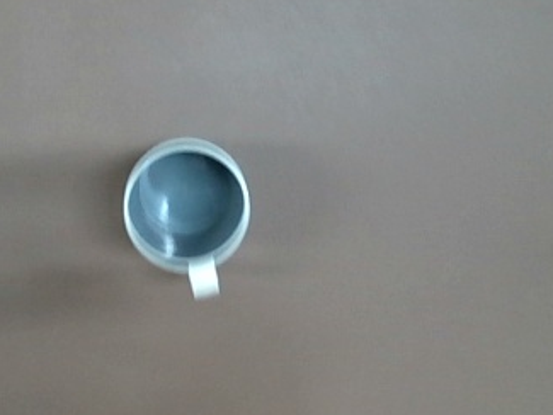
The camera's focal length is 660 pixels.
does the spot at [136, 118] exceed 11 inches in distance from the camera
A: Yes B: No
Answer: A
How far is the spot at [293, 160] from me, looking through this camera?
A: 31.8 inches B: 20.6 inches
Answer: B
Tell me the distance between the spot at [431, 388] and the cup @ [186, 204].
A: 10.3 inches B: 6.5 inches C: 25.5 inches D: 16.2 inches
Answer: A
At what distance from the camera does the cup @ [186, 204] appear?
A: 19.6 inches B: 7.6 inches C: 12.2 inches D: 4.7 inches
Answer: A
Estimate depth: the spot at [388, 400].
A: 14.0 inches B: 57.2 inches C: 22.4 inches D: 35.8 inches
Answer: C
what is distance of the spot at [210, 400] to the camera
A: 58.7 inches B: 35.6 inches C: 97.0 inches D: 21.5 inches
Answer: D
How far into the scene is the spot at [147, 135], counting from the camera?
A: 19.9 inches B: 13.2 inches
Answer: A
